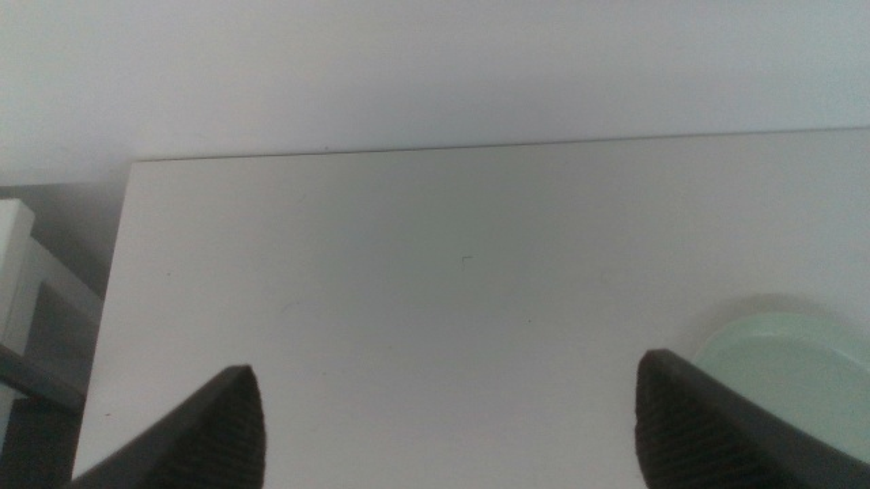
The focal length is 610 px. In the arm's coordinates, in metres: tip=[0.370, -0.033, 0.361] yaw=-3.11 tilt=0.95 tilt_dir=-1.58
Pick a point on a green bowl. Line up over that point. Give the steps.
Green bowl: at (795, 381)
Where the gripper would land: below the image
Offset right in the image ≈ 0.274 m
Offset up in the image ≈ 0.112 m
Image right, in the arm's axes = (cos(yaw), sin(yaw)) = (cos(-3.11), sin(-3.11)) = (-1.000, -0.032)
Image up, in the arm's axes = (-sin(yaw), cos(yaw)) = (0.032, -1.000)
Move = offset right × image right + offset up × image up = 0.274 × (-1.000, -0.032) + 0.112 × (0.032, -1.000) = (-0.270, -0.121) m
Target = tip + move = (0.370, -0.033) + (-0.270, -0.121) = (0.100, -0.154) m
Length of the move = √((-0.270)² + (-0.121)²) = 0.296 m
Already lined up (within 0.02 m)? 0.296 ≥ 0.02, so no
